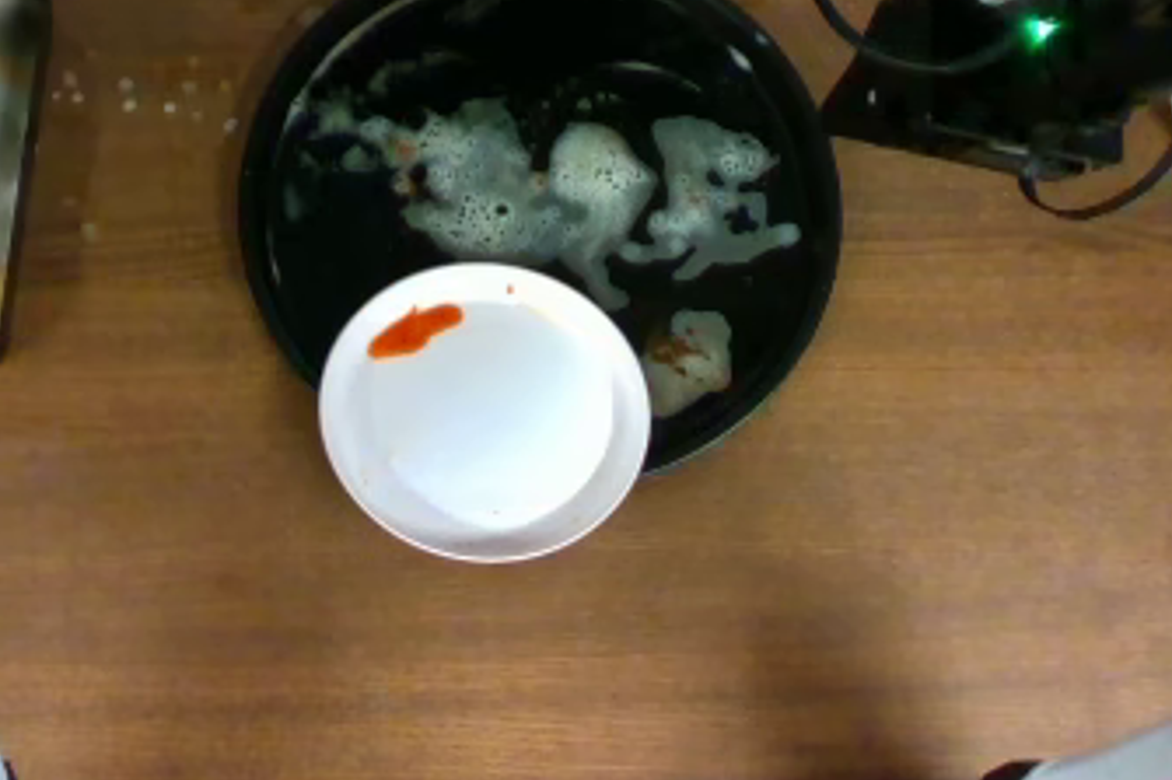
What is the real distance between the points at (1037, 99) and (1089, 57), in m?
0.033
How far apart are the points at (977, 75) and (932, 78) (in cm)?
2.4
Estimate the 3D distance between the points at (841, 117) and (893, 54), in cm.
5.9
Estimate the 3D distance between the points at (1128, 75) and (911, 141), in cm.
9.4
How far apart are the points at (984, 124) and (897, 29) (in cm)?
5.4
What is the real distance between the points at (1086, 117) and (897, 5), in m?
0.089
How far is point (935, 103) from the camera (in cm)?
63.2
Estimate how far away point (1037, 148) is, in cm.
65.6
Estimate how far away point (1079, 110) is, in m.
0.621
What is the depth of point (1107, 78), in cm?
59.9
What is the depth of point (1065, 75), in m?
0.610
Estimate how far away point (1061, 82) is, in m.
0.613
